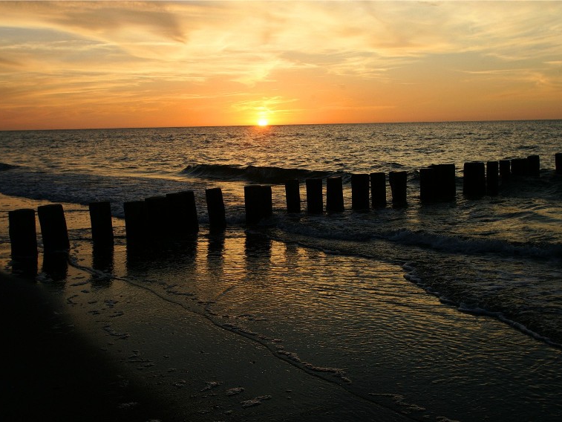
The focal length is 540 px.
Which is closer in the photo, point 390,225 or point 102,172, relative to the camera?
point 390,225

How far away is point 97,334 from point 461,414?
340 centimetres

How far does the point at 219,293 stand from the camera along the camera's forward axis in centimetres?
656

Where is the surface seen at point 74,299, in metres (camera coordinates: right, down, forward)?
(-2.50, 1.06, 6.49)

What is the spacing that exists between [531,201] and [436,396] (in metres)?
11.3

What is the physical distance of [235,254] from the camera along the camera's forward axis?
8918mm

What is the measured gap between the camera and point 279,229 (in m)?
11.3

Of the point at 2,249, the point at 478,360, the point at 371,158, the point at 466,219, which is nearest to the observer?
the point at 478,360

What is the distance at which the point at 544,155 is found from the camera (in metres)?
35.5

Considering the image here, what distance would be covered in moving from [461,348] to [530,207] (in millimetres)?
9202

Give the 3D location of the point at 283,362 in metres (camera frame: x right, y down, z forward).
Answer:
(0.02, 1.26, 4.52)

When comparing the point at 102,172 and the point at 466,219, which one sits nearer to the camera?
the point at 466,219

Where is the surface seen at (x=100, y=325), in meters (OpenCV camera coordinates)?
(-1.85, 1.17, 5.51)

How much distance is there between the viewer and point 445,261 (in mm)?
8027

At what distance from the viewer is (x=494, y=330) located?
17.0 ft

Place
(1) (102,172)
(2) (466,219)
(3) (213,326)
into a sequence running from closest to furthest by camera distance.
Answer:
(3) (213,326) → (2) (466,219) → (1) (102,172)

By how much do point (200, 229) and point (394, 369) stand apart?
7932mm

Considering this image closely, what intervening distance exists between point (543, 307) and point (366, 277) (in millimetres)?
2191

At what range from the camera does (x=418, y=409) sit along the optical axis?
146 inches

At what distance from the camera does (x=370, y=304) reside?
5940 mm

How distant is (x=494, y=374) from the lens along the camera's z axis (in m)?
4.21

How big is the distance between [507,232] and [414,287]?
4257mm

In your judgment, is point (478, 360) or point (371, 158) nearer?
point (478, 360)
